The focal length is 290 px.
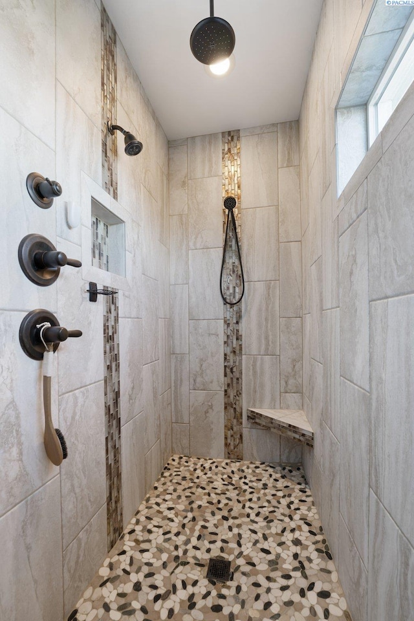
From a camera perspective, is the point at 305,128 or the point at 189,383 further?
the point at 189,383

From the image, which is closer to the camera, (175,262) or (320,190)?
(320,190)

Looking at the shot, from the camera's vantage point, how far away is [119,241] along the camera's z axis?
1.57 meters

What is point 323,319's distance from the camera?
1473mm

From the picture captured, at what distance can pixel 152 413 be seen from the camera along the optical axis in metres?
1.93

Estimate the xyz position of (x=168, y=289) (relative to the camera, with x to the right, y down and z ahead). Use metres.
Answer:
(-0.32, -0.17, 2.37)

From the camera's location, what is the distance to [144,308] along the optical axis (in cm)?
185

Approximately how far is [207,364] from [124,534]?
1.19 m

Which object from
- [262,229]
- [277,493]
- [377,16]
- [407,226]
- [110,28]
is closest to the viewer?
[407,226]

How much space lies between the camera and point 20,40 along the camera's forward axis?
2.83 ft

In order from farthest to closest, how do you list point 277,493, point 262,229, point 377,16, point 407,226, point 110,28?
point 262,229, point 277,493, point 110,28, point 377,16, point 407,226

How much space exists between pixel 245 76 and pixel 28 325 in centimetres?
194

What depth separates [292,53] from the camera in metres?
1.65

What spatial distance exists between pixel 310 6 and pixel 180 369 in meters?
2.30

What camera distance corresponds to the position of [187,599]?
111cm

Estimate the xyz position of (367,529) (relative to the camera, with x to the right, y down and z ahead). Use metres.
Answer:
(0.50, 0.68, 0.89)

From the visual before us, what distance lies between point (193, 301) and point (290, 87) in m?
1.62

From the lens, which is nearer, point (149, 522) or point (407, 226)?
point (407, 226)

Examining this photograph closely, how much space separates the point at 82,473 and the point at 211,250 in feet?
5.67

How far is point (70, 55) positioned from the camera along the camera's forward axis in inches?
43.9

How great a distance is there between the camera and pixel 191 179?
7.79ft

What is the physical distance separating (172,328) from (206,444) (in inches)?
38.3

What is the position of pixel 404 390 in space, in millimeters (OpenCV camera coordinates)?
(456, 184, 661)
